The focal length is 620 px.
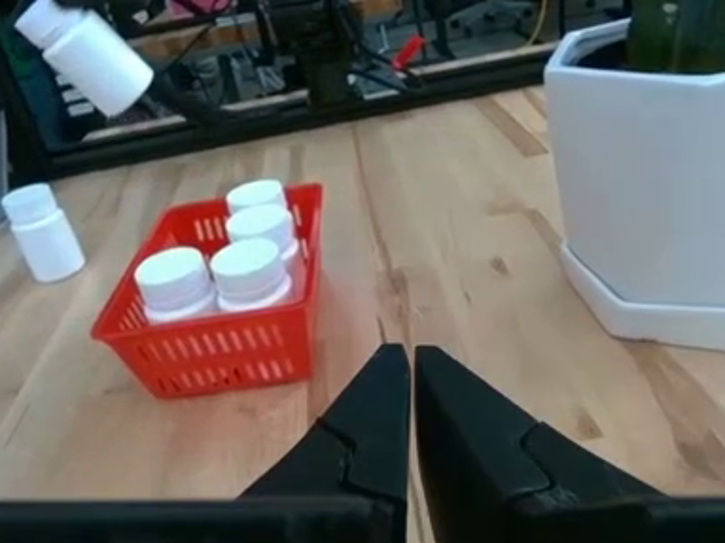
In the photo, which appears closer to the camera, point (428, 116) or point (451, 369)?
point (451, 369)

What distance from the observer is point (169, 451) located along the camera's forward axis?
31.0cm

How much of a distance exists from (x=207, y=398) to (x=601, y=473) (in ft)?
0.990

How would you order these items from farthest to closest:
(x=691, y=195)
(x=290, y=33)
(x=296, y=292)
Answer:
1. (x=290, y=33)
2. (x=296, y=292)
3. (x=691, y=195)

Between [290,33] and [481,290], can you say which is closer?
[481,290]

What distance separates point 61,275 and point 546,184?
0.396 meters

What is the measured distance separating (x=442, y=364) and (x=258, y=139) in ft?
2.147

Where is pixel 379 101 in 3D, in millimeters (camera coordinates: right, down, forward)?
(20, -194, 704)

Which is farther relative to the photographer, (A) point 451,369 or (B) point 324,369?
(B) point 324,369

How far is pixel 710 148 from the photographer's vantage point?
0.242 meters

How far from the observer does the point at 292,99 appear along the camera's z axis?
0.745 m

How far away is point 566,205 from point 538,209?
0.128 m

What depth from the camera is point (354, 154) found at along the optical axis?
24.32 inches

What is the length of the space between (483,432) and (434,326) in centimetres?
28.8

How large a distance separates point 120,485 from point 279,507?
29.9cm

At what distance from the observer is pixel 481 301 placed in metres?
0.370

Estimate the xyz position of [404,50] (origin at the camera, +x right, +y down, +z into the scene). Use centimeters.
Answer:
(4.9, -25.7, 71.5)

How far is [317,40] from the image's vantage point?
2.195 ft

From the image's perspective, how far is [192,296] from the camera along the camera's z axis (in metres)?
0.309

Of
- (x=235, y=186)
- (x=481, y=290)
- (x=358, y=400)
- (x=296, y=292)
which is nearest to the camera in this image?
(x=358, y=400)

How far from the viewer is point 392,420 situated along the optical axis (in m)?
0.075

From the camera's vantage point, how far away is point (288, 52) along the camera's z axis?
0.683 meters

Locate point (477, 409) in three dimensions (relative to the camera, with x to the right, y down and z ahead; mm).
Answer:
(15, 18, 78)
